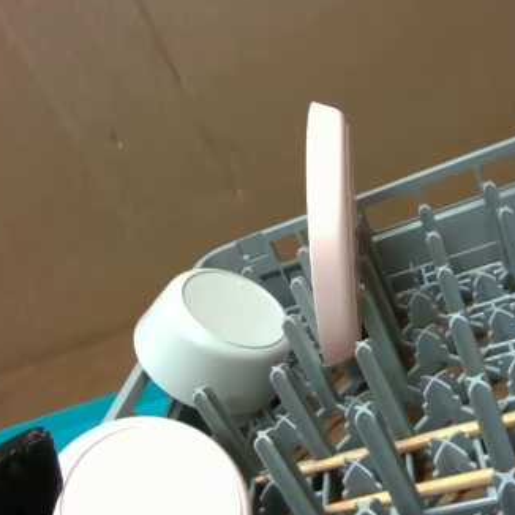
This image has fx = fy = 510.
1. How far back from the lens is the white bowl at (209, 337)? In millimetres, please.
336 mm
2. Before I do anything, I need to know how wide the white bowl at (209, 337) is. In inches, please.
3.9 in
